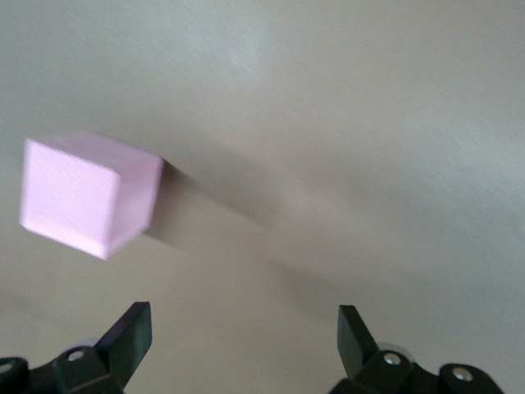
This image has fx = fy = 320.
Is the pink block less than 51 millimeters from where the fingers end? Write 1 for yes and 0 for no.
0
